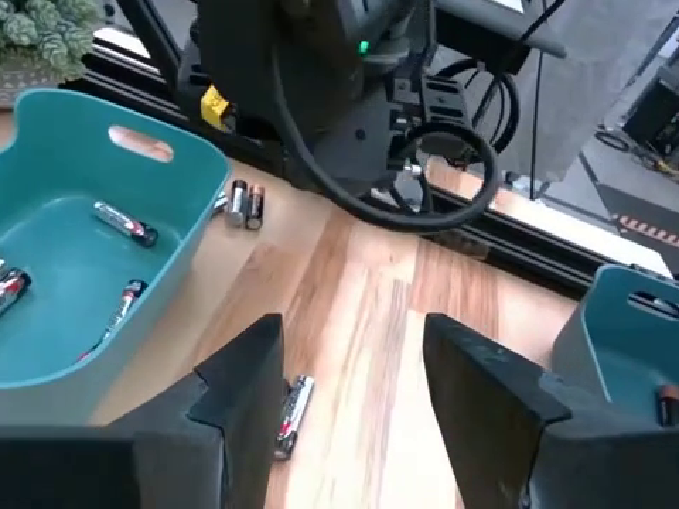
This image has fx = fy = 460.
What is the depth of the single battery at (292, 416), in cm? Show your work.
Real size ≈ 4.8 cm
Endpoints: (282, 460), (303, 375)
Size in pixels = √((303 − 282)² + (460 − 375)²) = 88 px
Depth = focal length × real size ÷ size in pixels = 460 × 4.8 ÷ 88 = 25.1 cm
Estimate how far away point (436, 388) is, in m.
0.097
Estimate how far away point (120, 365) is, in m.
0.239
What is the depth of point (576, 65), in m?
1.744
